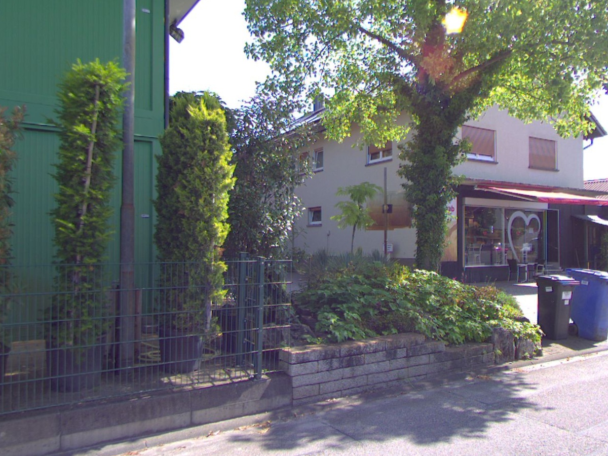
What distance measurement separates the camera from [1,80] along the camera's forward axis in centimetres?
611

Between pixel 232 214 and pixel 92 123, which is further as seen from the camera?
pixel 232 214

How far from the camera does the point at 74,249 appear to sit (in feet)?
12.4

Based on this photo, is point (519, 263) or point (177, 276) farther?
point (519, 263)

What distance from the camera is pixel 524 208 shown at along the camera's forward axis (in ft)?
71.8

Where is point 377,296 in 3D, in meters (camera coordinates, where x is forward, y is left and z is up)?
(6.57, -0.96, -0.86)

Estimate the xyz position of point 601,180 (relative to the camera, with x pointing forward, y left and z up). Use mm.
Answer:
(25600, -15177, 2309)

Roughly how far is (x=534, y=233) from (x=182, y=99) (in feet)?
69.9

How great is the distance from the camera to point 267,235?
5.68 metres

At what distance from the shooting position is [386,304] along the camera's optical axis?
657 cm

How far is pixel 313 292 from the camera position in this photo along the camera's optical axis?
678cm

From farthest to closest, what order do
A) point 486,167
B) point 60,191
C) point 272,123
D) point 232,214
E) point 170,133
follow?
point 486,167
point 272,123
point 232,214
point 170,133
point 60,191

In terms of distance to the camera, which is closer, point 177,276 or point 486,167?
point 177,276

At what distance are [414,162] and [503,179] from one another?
8871mm

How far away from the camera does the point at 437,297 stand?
755cm

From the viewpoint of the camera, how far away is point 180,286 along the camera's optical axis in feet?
15.5

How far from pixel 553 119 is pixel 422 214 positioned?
468 centimetres

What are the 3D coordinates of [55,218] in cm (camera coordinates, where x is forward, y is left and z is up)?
(379, 189, 7)

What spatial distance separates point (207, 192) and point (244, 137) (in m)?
1.93

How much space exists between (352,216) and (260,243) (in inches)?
180

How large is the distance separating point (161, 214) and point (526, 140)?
19431mm

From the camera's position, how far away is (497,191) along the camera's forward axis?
1958 centimetres

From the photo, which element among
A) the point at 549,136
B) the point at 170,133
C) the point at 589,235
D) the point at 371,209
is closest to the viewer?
the point at 170,133
